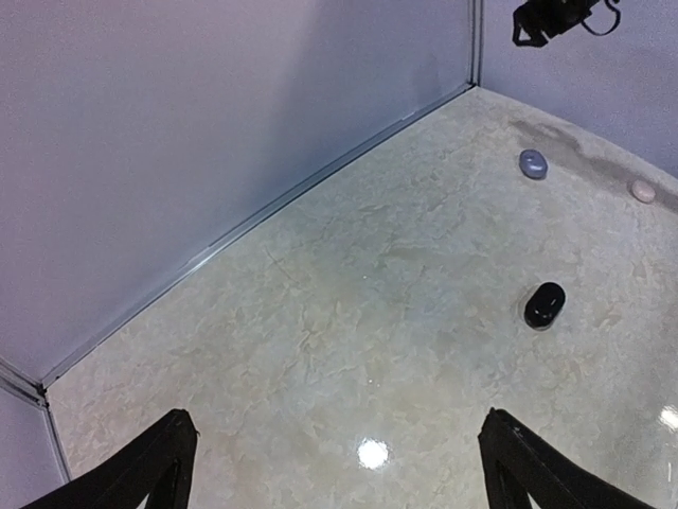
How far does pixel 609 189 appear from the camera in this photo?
1.687 feet

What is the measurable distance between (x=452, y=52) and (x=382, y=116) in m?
0.274

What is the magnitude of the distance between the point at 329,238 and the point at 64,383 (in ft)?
1.564

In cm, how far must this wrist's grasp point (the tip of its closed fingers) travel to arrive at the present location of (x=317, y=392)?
30.8

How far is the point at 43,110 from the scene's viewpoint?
0.298 meters

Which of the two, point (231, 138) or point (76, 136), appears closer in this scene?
point (76, 136)

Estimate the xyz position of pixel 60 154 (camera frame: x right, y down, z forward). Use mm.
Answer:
(-332, -115, 338)

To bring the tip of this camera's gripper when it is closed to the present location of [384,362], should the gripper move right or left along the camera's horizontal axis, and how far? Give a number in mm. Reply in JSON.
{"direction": "right", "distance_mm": 54}

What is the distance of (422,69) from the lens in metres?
0.702

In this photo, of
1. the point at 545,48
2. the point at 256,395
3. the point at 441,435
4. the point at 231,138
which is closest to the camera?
the point at 441,435

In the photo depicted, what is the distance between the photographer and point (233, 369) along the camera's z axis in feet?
1.352

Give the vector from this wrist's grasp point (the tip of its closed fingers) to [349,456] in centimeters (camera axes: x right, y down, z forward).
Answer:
(1.3, 15.9, 23.7)

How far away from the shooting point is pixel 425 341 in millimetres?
402

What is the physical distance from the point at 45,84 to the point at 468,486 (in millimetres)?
621

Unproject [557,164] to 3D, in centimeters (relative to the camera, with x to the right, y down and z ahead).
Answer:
(41.1, -15.7, 57.1)

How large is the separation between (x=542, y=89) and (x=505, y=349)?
2.256 feet

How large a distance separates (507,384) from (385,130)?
53.4 centimetres

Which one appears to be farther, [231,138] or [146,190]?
[231,138]

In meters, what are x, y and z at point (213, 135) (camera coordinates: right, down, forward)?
(-0.175, -0.163, 0.477)

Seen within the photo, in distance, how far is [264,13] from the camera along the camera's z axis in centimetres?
42.3

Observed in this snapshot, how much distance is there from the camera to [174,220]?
499mm

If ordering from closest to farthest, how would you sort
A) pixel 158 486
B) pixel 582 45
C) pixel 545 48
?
pixel 158 486, pixel 582 45, pixel 545 48

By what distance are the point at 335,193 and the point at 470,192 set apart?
0.733ft

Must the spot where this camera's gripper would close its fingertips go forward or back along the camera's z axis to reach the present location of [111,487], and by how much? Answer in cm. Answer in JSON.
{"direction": "back", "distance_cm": 4.0}

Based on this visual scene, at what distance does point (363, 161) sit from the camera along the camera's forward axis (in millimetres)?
642

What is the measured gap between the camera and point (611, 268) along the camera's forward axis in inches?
16.35

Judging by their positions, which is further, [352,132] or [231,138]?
[352,132]
